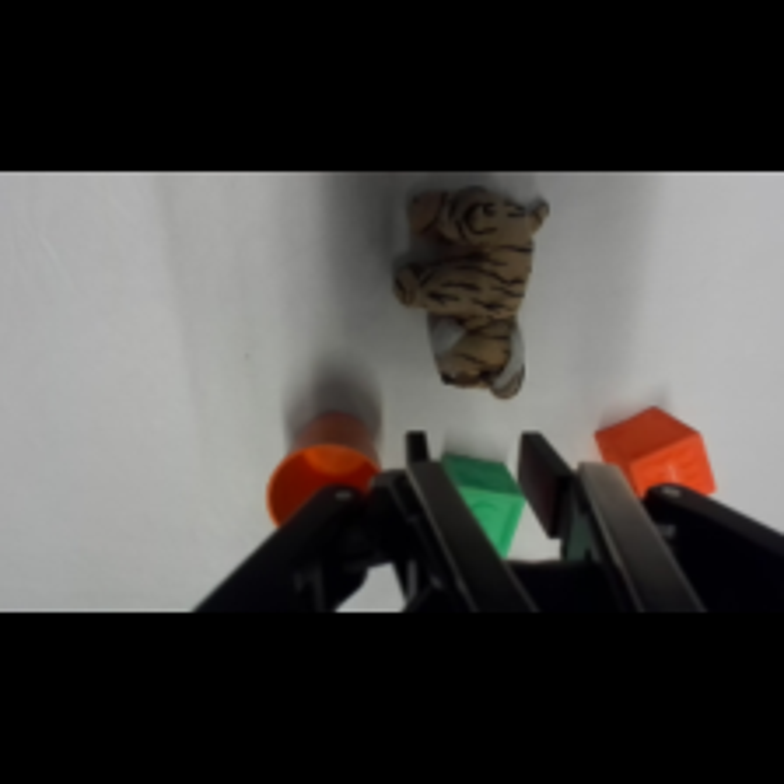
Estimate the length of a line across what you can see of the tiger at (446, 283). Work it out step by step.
Physical size ≈ 8.6 cm
Edge pixels: (395, 276), (523, 295)
Apparent size = √((523 - 395)² + (295 - 276)²) = 129 px
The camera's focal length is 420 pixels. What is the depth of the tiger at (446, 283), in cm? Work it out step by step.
Distance from the camera = focal length · physical size / apparent size = 420 · 8.6 / 129 = 28.0 cm
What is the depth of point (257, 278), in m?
0.305
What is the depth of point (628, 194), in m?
0.301
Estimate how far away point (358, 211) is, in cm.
29.5
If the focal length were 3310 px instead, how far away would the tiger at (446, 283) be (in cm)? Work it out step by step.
Distance from the camera = focal length · physical size / apparent size = 3310 · 8.6 / 129 = 220.7 cm
